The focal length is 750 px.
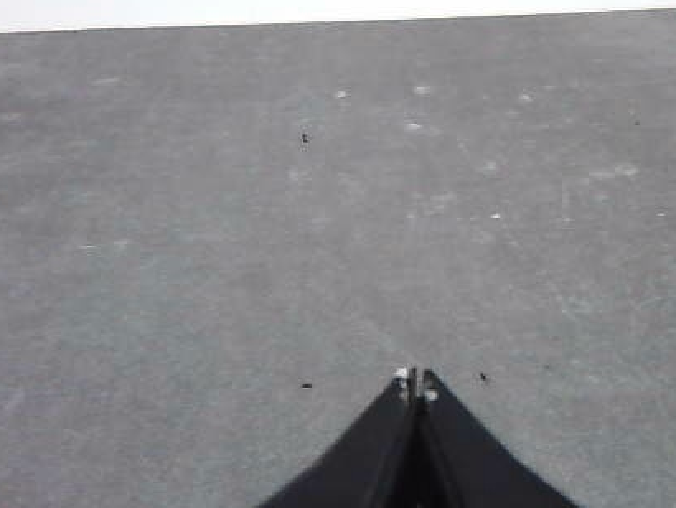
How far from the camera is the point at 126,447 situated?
0.289 metres

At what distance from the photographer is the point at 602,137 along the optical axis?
497mm

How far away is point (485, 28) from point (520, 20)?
0.048 metres

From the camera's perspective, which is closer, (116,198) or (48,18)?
(116,198)

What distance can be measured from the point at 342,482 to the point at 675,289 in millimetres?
306

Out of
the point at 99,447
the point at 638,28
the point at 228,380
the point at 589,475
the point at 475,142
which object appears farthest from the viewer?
the point at 638,28

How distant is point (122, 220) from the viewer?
16.98 inches

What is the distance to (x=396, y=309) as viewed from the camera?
13.75 inches

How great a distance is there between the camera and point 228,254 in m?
0.396

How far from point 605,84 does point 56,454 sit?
473 millimetres

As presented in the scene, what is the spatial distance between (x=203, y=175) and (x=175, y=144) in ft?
0.173

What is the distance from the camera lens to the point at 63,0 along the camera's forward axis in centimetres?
71.7

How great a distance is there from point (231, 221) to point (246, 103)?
6.91 inches

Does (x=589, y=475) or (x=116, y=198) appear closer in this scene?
(x=589, y=475)

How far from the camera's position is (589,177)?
1.476ft

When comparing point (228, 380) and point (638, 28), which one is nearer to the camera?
point (228, 380)

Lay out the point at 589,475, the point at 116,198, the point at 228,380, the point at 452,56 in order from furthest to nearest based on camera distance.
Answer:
the point at 452,56 > the point at 116,198 > the point at 228,380 > the point at 589,475

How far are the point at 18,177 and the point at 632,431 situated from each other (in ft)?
1.260

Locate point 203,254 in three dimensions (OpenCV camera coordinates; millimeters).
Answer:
(-69, 0, 398)

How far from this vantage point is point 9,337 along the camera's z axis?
1.145 feet

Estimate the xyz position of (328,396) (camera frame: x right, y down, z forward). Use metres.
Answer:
(-0.003, 0.058, 0.305)

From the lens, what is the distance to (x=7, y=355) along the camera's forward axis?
0.338m

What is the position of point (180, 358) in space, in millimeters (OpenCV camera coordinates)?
(-67, 45, 330)
